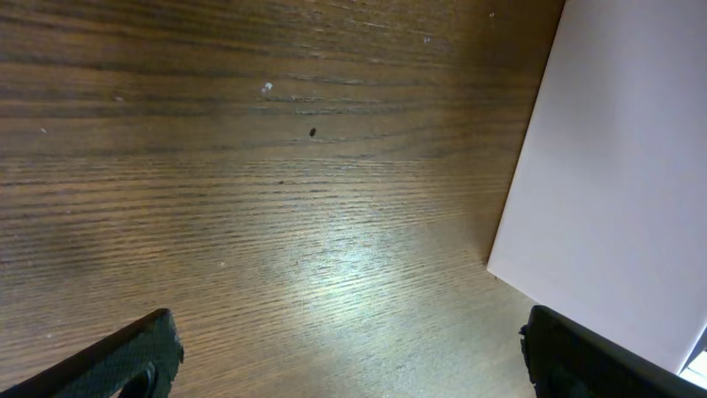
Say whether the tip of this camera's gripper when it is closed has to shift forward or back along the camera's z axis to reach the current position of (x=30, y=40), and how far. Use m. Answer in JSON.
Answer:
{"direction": "back", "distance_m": 0.017}

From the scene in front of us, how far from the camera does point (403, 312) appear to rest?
188 mm

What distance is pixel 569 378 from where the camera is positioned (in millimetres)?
80

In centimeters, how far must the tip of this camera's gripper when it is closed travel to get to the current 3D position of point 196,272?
5.7

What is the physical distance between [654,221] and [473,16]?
110 mm

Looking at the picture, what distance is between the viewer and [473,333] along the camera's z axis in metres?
0.241

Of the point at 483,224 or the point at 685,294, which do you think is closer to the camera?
the point at 685,294

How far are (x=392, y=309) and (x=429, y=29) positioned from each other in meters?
0.129

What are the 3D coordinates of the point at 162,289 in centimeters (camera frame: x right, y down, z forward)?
(-6.2, 2.9, 11.4)

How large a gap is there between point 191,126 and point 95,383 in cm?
6.5

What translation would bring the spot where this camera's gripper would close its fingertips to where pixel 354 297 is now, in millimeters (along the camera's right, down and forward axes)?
(0, 11, 69)

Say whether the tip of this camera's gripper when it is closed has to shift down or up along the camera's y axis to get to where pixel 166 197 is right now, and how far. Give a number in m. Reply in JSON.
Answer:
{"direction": "up", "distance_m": 0.034}

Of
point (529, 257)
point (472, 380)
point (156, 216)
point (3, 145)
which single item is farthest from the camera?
point (472, 380)

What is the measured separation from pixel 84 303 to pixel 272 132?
2.93 inches

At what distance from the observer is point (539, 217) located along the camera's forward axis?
18.3cm

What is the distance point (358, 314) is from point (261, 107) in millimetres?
106

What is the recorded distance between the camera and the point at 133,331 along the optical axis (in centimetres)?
7.8

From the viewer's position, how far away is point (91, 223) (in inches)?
3.81

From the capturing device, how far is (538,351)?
3.48 inches

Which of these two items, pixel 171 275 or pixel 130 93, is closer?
pixel 130 93

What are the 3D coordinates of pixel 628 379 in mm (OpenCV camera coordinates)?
(47, 31, 61)

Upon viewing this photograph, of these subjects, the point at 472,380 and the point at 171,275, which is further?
the point at 472,380

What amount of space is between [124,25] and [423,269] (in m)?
0.155

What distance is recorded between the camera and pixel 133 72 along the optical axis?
0.089 meters

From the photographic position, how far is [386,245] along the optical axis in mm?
163

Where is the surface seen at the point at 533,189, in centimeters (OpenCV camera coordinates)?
(9.2, -0.5, 18.5)

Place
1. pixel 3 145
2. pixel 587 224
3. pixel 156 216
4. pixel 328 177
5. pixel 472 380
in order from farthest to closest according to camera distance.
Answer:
pixel 472 380
pixel 587 224
pixel 328 177
pixel 156 216
pixel 3 145
